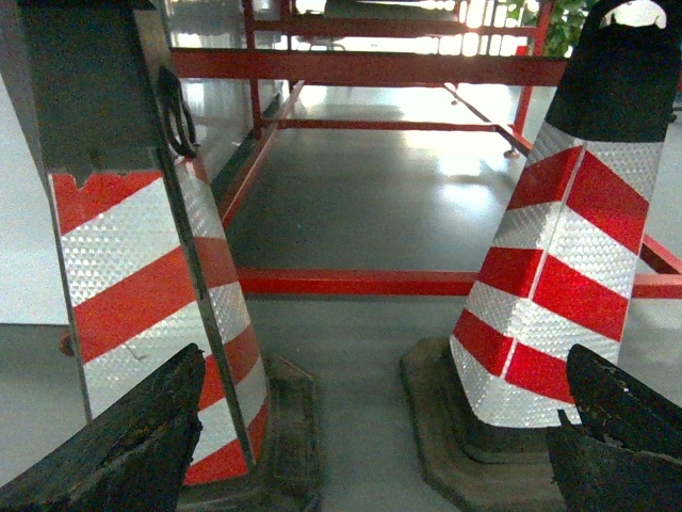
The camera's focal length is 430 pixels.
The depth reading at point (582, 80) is 18.3 inches.
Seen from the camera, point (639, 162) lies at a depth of 19.0 inches.
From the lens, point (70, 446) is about 3.0 inches away.
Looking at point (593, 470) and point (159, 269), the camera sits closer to point (593, 470).
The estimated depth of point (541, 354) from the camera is 22.8 inches.
